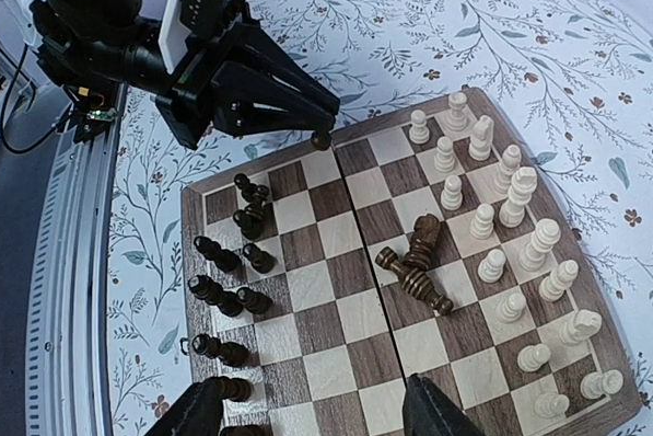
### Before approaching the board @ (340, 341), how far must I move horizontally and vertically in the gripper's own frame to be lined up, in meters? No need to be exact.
Right: 0.02 meters; down: 0.09 meters.

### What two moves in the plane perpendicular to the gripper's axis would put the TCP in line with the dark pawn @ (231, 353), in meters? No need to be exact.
Left: 0.05 meters; down: 0.09 meters.

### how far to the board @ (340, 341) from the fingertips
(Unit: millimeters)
About 138 millimeters.

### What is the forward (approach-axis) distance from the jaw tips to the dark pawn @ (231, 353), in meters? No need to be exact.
About 0.10 meters.

